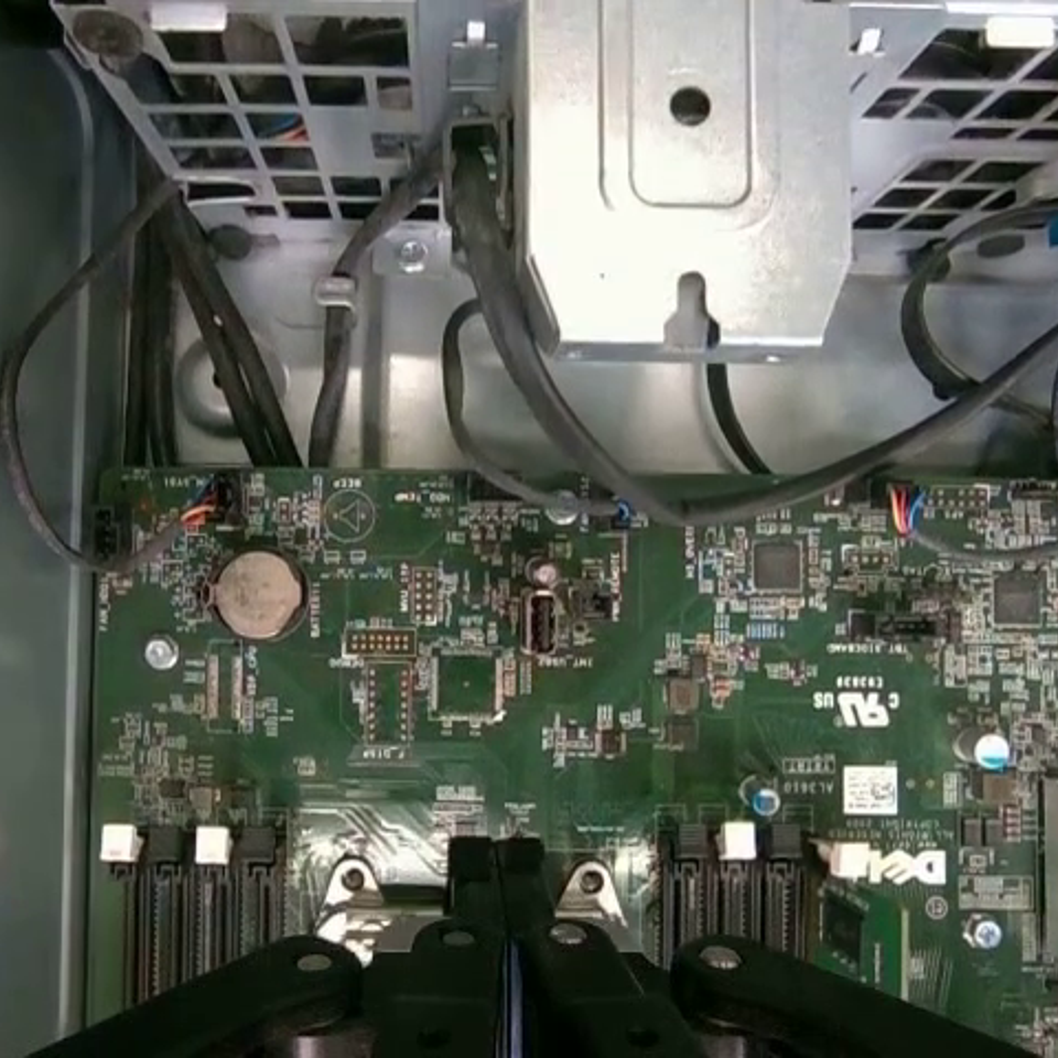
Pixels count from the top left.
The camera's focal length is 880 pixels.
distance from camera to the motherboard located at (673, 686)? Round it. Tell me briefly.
About 20cm from the camera.
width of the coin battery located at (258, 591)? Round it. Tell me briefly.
Probably around 2cm.
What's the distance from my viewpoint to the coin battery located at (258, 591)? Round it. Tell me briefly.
Roughly 20cm.
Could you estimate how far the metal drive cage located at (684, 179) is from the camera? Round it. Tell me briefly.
13cm or so.
